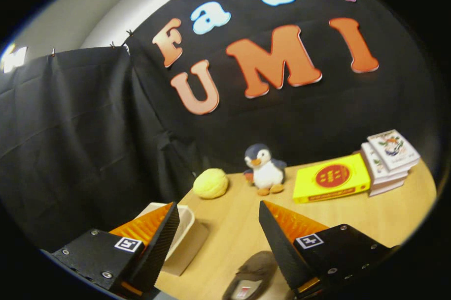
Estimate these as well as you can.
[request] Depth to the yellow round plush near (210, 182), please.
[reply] 70.5 centimeters
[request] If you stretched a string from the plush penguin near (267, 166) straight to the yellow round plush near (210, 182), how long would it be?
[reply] 26.8 centimeters
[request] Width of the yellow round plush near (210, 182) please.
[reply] 16.0 centimeters
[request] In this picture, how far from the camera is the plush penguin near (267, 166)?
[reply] 61.4 centimeters
